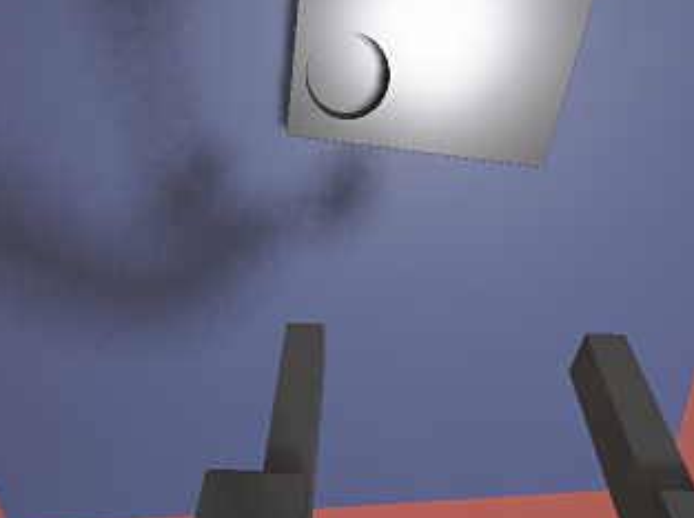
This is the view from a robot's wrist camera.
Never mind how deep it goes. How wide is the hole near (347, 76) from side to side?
around 5.1 centimetres
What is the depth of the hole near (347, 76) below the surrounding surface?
around 2.6 centimetres
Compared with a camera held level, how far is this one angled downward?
around 65 degrees
